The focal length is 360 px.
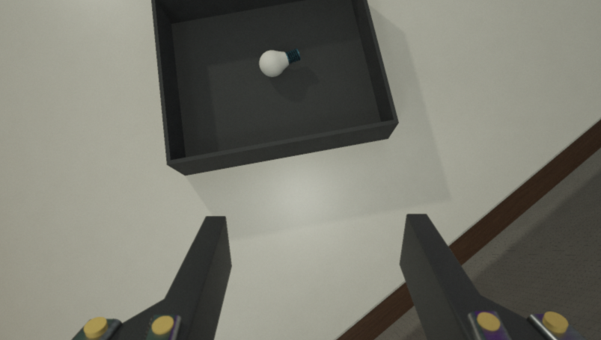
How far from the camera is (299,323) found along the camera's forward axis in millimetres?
345

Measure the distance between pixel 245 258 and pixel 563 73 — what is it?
395 millimetres

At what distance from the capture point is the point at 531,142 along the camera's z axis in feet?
1.238

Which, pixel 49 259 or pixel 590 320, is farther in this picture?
pixel 590 320

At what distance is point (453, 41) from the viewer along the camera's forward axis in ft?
1.333

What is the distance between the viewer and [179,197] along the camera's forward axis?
37.7 cm

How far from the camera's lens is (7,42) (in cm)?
42.5

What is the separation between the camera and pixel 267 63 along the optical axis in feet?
1.235

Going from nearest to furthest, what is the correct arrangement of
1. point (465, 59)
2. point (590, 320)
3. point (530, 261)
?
point (465, 59) < point (590, 320) < point (530, 261)

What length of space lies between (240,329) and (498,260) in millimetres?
904

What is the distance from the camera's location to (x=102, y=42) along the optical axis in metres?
0.421

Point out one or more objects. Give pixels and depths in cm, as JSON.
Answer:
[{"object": "tray", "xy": [256, 104], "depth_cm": 39.4}, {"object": "bulb", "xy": [277, 61], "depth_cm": 37.7}]

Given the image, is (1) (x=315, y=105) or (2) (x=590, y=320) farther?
(2) (x=590, y=320)

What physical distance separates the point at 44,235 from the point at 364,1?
1.335 feet

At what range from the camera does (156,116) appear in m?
0.398

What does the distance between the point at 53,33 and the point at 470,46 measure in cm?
48.5

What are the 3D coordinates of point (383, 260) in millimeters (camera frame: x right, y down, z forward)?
(82, 89, 356)

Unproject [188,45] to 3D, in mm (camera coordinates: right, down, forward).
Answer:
(-128, -143, 413)
